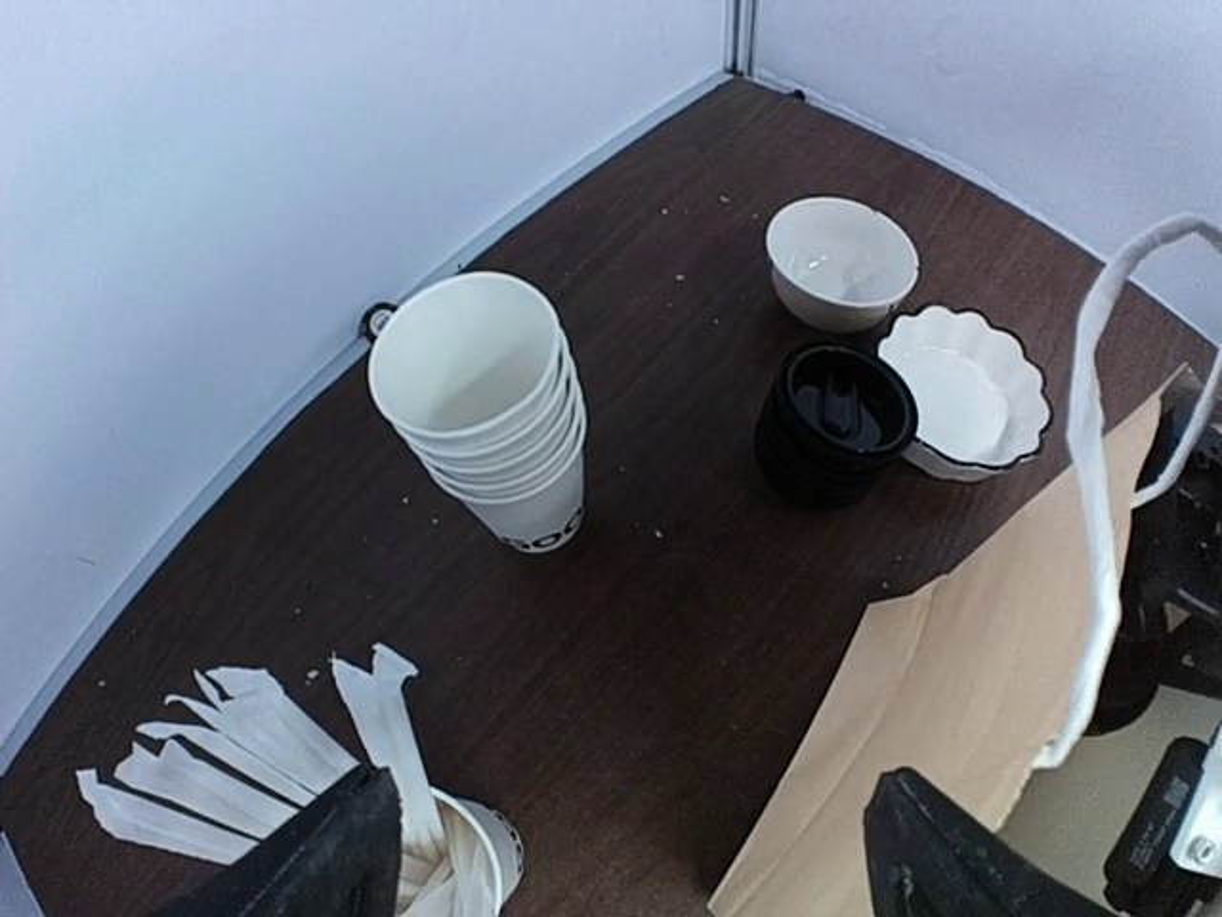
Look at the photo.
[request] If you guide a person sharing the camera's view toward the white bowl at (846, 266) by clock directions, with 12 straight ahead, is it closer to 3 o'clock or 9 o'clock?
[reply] 3 o'clock.
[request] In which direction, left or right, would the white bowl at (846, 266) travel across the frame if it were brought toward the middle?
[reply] Left.
